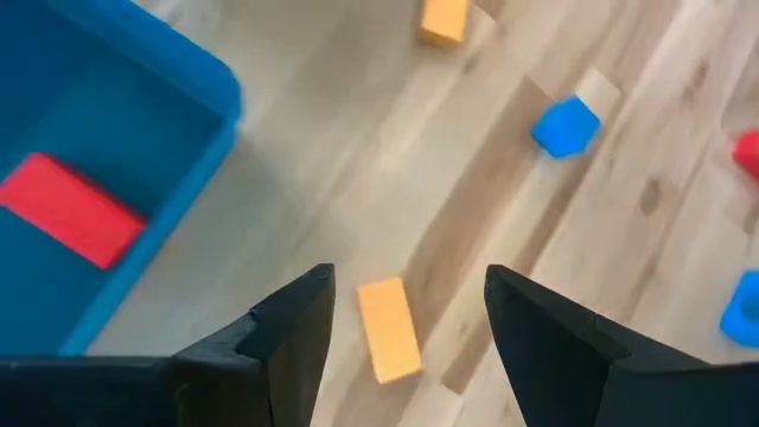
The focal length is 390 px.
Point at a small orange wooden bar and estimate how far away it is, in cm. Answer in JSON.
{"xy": [389, 329], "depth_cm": 25.0}
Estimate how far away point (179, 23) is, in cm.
23.6
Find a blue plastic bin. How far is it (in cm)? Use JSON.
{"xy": [107, 178], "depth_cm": 22.0}
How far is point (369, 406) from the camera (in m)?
0.254
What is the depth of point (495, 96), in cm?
28.9
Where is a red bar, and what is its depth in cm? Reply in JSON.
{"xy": [71, 208], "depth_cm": 18.9}
